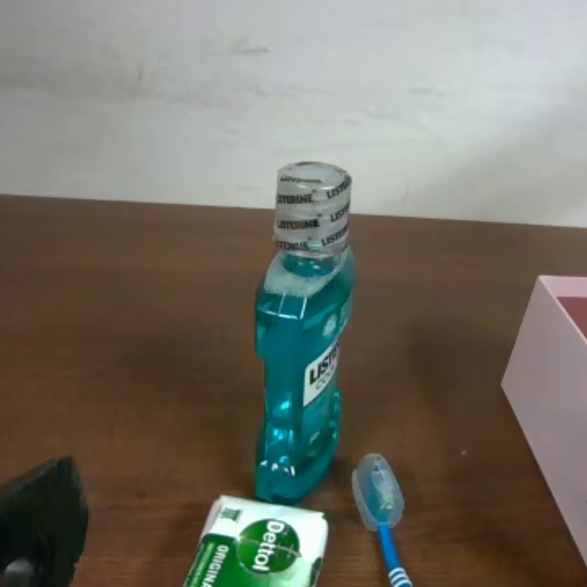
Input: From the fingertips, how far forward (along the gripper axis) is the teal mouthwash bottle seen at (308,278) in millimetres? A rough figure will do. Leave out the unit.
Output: 134
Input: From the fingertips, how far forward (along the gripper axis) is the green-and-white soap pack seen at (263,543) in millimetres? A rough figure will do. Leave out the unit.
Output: 87
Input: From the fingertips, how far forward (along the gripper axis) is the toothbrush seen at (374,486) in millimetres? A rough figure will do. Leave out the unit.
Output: 133
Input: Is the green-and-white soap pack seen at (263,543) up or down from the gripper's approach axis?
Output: down
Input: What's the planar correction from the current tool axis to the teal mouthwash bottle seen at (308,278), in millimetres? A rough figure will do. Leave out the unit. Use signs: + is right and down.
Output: (-15, +20)
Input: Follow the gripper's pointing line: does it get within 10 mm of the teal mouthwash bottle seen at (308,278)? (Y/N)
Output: N
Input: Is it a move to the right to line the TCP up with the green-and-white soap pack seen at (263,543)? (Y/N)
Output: N
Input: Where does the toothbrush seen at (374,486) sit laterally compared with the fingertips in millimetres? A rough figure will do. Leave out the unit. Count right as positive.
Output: +15
